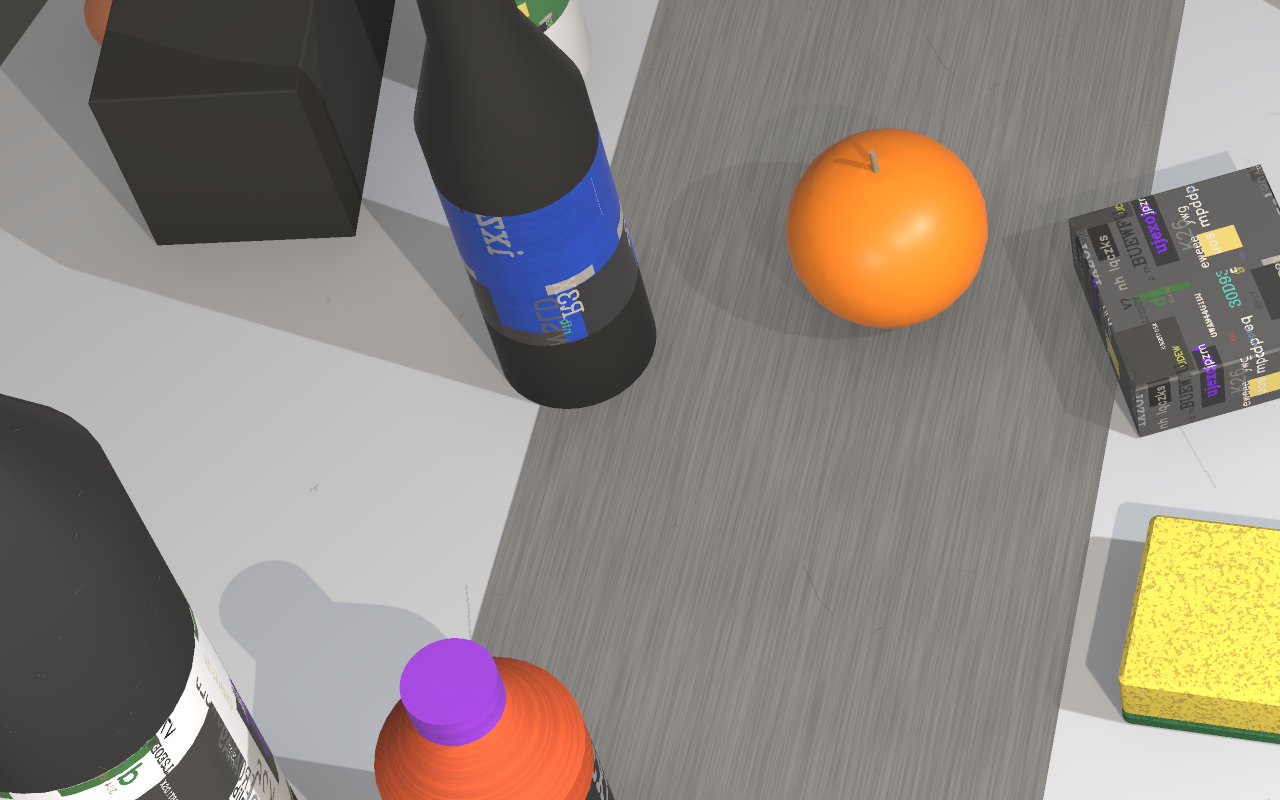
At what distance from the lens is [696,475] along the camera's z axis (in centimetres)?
116.1

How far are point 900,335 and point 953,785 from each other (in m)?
0.188

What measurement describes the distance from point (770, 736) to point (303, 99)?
0.980 ft

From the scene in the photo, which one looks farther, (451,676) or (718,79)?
(718,79)

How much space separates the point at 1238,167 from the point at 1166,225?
6.4 cm

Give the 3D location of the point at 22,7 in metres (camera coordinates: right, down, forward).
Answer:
(-0.501, -0.319, 2.614)

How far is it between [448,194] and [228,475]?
16.5 centimetres

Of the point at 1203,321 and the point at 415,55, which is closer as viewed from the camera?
the point at 1203,321

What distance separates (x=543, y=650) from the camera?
3.707 ft

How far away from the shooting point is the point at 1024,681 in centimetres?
108.8

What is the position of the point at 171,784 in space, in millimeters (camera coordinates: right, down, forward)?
(-141, 116, 972)

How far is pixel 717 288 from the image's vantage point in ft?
3.965

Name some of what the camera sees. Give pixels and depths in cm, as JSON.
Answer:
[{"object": "box", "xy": [1187, 297], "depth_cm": 113.1}]

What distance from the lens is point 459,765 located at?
97.0 cm

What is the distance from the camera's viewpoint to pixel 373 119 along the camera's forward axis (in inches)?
50.60

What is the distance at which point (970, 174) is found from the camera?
1.157m

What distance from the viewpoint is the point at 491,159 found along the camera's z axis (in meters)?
1.074

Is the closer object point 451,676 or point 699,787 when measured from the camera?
point 451,676
